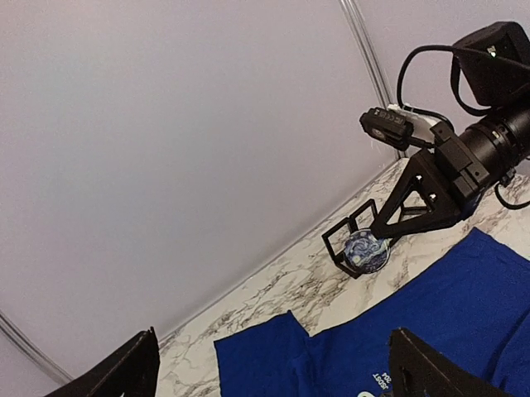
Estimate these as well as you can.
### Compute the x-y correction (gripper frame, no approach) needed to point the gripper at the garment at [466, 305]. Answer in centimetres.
Shift 29.5 cm to the right and 19.2 cm down.

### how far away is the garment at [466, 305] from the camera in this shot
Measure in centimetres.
Depth: 33.2 cm.

